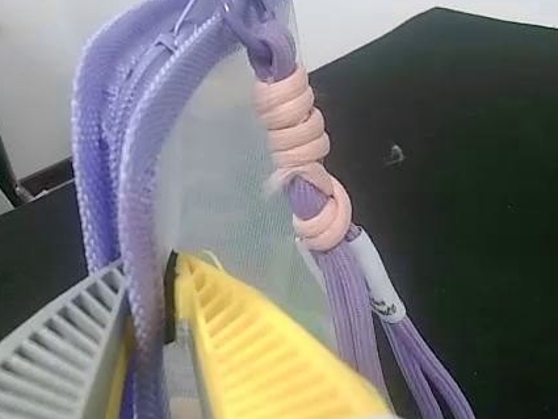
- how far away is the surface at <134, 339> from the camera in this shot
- roughly 11.0 cm
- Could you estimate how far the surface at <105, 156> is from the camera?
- roughly 11.7 cm
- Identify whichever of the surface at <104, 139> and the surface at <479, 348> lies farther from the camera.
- the surface at <479, 348>
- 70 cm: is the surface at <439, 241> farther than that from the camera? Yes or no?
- no
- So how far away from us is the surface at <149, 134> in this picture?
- roughly 10.8 cm
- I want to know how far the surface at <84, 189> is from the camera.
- roughly 11.8 cm
